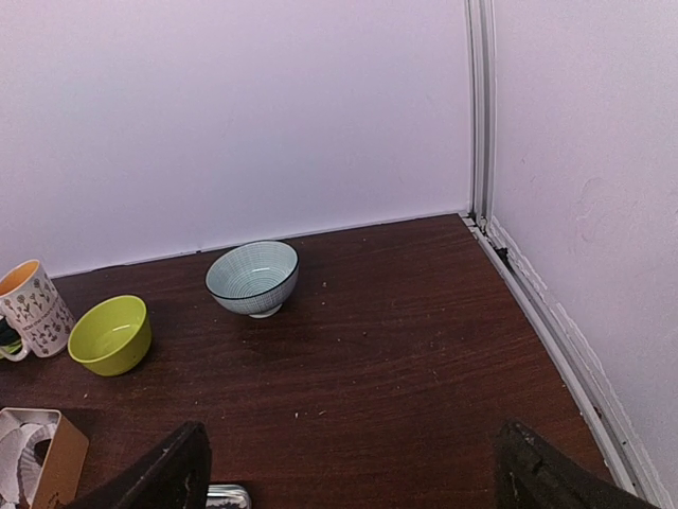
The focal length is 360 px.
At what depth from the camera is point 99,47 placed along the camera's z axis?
1.282ft

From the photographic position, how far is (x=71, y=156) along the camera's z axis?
475mm

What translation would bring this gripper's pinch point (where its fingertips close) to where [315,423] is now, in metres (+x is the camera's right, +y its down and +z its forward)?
(-0.027, 0.094, 0.196)

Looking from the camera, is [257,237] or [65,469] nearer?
[65,469]

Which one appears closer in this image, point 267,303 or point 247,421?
point 247,421

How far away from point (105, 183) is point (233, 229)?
24.4 cm

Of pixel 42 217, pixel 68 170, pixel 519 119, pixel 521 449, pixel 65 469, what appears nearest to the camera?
pixel 521 449

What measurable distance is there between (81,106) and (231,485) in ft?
1.866

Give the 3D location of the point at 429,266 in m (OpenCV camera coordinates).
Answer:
(0.110, 0.018, 0.455)

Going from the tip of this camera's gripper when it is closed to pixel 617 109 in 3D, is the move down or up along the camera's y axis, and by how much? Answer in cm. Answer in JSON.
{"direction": "up", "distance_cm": 17.9}

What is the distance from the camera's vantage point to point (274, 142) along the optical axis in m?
0.505

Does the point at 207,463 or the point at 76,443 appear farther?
the point at 76,443

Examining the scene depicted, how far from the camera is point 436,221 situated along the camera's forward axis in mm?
548

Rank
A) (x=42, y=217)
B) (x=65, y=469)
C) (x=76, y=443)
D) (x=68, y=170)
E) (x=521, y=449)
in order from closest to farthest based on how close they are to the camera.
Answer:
(x=521, y=449) → (x=65, y=469) → (x=76, y=443) → (x=68, y=170) → (x=42, y=217)

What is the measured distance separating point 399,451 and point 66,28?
702mm

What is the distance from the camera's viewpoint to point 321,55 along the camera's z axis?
17.40 inches

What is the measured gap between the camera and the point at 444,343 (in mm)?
347

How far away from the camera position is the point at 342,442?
0.884 ft

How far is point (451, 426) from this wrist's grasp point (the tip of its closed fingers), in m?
0.216

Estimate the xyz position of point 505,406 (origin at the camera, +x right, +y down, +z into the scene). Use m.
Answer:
(0.141, 0.134, 0.272)

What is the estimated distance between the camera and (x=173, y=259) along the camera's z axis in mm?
561

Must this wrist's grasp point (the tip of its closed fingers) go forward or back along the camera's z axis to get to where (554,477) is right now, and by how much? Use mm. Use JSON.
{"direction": "back", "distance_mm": 35}

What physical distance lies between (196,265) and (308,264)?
186mm

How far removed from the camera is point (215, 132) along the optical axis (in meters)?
0.487

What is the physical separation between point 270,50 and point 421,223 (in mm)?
340

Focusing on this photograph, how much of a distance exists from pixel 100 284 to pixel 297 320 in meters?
0.391

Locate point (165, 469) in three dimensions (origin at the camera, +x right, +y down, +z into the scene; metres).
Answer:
(-0.042, 0.051, 0.067)
